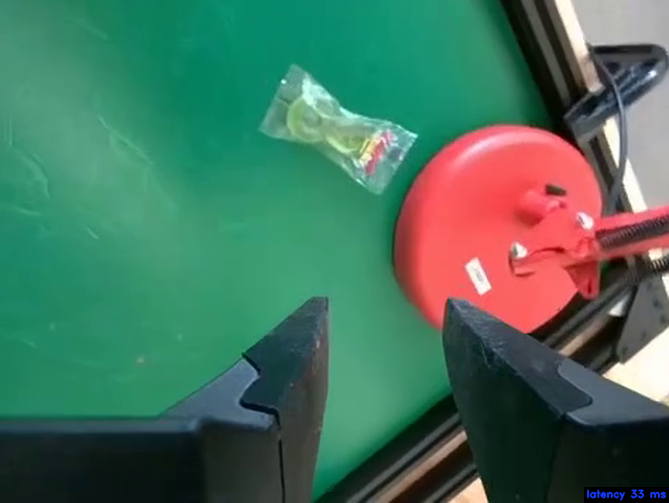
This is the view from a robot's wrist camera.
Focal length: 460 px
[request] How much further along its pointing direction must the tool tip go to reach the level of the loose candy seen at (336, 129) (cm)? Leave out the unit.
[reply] 16.7
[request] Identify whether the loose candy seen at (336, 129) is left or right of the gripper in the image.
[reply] left
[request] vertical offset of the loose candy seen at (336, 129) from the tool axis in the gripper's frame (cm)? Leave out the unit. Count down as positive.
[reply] -2.6
